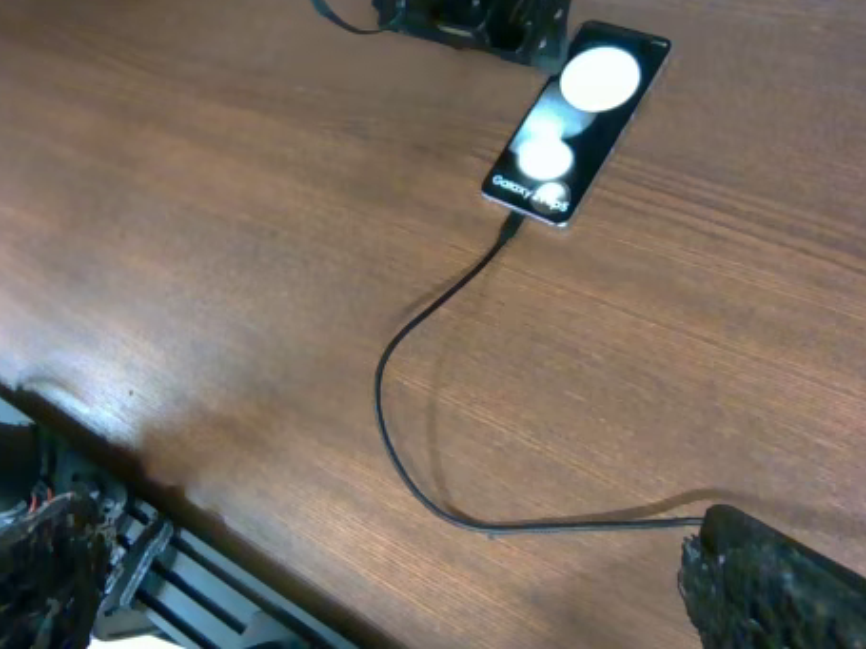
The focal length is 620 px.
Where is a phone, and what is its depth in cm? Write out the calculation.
Position in the image: (551, 160)
Edge pixels: (538, 95), (615, 141)
Apparent size = sqrt((615 - 538)^2 + (141 - 95)^2) = 90 px
Actual size ≈ 6.9 cm
Distance = focal length * actual size / apparent size = 620 * 6.9 / 90 = 47.5 cm
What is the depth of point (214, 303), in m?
0.495
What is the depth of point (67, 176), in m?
0.600
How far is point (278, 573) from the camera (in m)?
0.405
